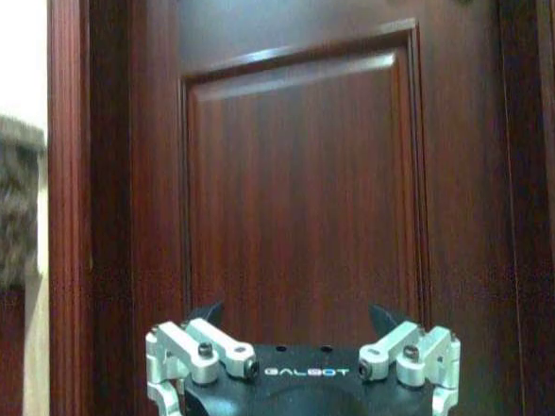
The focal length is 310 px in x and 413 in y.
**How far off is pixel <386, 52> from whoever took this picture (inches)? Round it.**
20 inches

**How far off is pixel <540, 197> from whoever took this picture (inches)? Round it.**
15 inches

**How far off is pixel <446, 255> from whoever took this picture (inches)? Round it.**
19 inches

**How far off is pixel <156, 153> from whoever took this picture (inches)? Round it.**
25 inches

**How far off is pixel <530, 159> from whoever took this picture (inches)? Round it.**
15 inches

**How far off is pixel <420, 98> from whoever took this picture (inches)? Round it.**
19 inches

